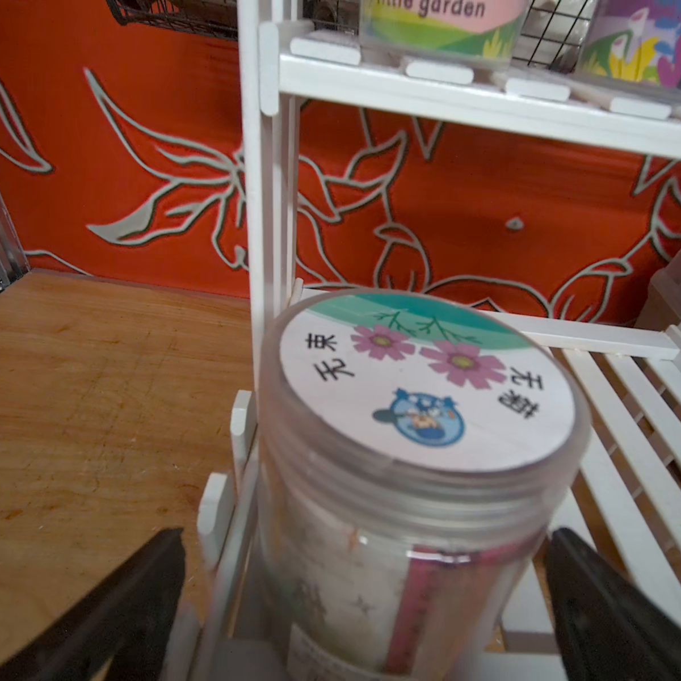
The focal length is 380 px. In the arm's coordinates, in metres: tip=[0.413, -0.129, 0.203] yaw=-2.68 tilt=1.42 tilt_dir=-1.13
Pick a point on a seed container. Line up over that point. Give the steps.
Seed container: pixel (423, 383)
Going straight down, the gripper lands at: (361, 545)
Offset right in the picture ≈ 0.011 m
Offset up in the picture ≈ 0.022 m
Picture right, in the arm's axes = (cos(yaw), sin(yaw)) = (cos(-2.68), sin(-2.68)) = (-0.895, -0.445)
Picture up, in the arm's axes = (-sin(yaw), cos(yaw)) = (0.445, -0.895)
Move = offset right * picture right + offset up * picture up = 0.011 * (-0.895, -0.445) + 0.022 * (0.445, -0.895) = (0.000, -0.025) m
Target = tip + move = (0.413, -0.129) + (0.000, -0.025) = (0.413, -0.154) m
Length of the move = sqrt(0.000^2 + (-0.025)^2) = 0.025 m
Already lined up (within 0.02 m)? 0.025 >= 0.02, so no
